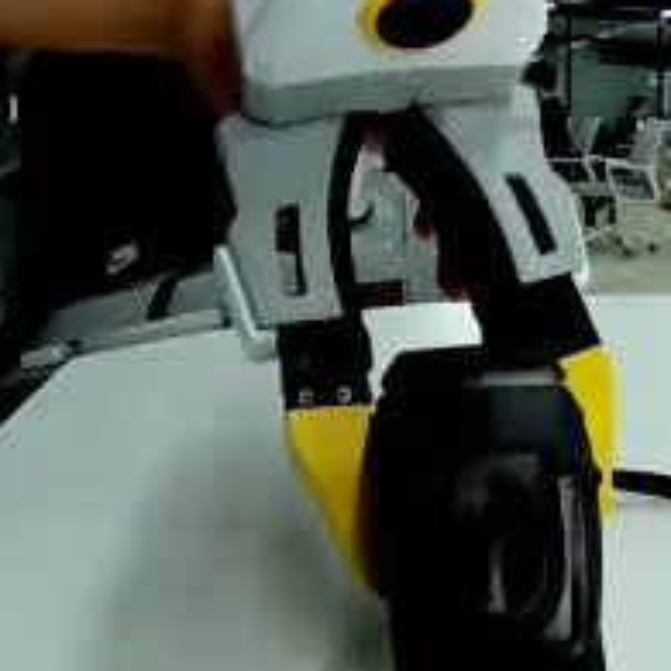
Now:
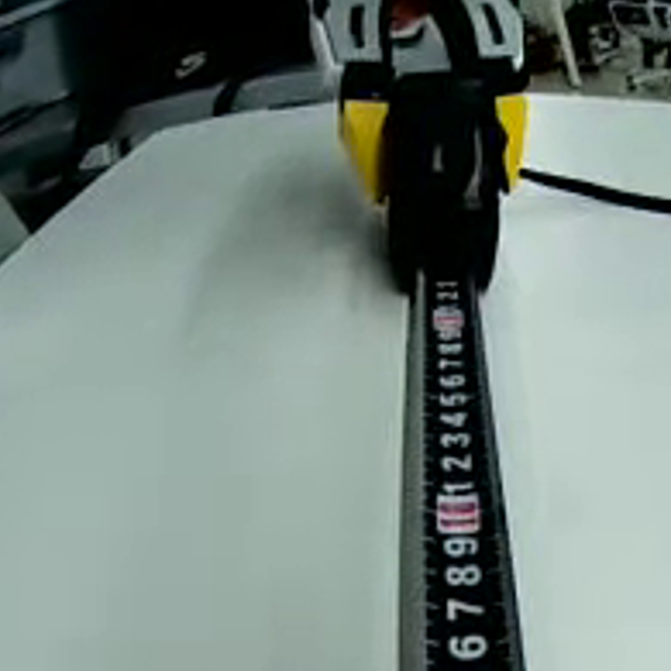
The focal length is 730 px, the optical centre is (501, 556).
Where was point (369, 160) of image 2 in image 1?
[346, 513]
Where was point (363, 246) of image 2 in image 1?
[352, 632]
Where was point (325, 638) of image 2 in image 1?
out of view
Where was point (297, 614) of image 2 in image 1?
out of view
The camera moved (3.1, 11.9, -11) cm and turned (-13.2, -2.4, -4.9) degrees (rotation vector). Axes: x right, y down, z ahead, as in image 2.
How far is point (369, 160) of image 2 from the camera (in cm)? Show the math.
Match in image 1: (346, 513)
Lens distortion: too large to triangulate
Estimated depth ≈ 28.3 cm
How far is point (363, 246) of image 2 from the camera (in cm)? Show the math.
Match in image 1: (352, 632)
Lens distortion: too large to triangulate
Estimated depth ≈ 32.3 cm
